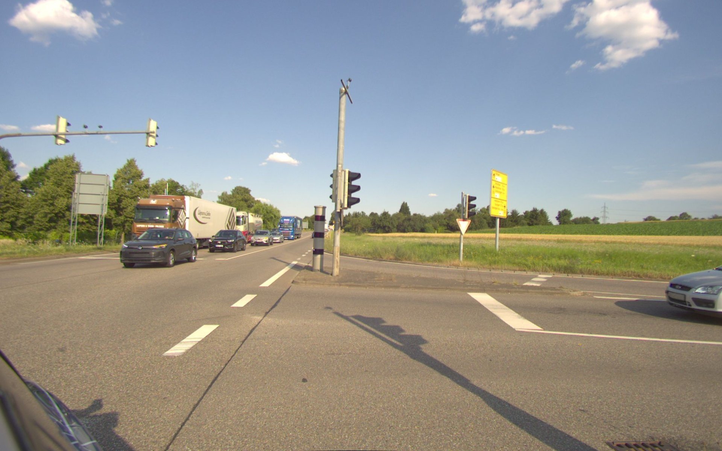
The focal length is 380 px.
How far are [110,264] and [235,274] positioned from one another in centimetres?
806

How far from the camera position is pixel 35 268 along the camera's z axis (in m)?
15.4

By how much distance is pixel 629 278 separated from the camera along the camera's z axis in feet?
47.0

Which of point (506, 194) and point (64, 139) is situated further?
point (506, 194)

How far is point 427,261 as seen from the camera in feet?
65.4

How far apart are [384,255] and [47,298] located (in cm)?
1580

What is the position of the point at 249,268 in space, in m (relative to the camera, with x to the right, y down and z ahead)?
(-4.73, 1.92, 16.75)

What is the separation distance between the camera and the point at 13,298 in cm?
857

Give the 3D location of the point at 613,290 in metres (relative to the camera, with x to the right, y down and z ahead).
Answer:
(7.97, 1.99, 11.61)

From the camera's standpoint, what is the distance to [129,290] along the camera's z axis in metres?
9.84

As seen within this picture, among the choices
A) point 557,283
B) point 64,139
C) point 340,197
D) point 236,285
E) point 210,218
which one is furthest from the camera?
point 210,218

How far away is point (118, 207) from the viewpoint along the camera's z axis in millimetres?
41050

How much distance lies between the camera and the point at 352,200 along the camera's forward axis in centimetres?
1122

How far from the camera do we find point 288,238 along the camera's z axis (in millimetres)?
62129

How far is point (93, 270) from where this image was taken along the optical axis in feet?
49.1

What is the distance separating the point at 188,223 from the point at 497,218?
68.6 feet

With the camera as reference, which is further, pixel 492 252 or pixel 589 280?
pixel 492 252

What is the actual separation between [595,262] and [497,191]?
6.13 meters

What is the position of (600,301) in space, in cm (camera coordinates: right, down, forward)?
(612, 187, 937)

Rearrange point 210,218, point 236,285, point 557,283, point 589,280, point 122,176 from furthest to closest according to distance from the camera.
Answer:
point 122,176
point 210,218
point 589,280
point 557,283
point 236,285

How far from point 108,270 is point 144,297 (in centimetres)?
762

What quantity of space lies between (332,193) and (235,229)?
32173mm

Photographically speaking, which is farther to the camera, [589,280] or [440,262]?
[440,262]
